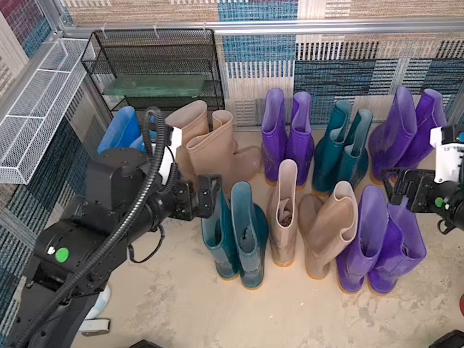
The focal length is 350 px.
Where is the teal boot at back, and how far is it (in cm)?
(329, 146), 85.0 cm
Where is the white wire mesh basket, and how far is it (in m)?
(18, 143), 0.735 m
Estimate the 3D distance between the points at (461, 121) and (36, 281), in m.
1.269
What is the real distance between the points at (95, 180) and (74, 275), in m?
0.103
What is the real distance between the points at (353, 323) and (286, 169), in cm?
40.0
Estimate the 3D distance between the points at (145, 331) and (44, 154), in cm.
45.9
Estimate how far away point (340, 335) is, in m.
0.813
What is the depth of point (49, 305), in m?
0.350
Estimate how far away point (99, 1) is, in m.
0.905
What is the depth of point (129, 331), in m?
0.823
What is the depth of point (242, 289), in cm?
87.4
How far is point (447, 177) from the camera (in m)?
0.560
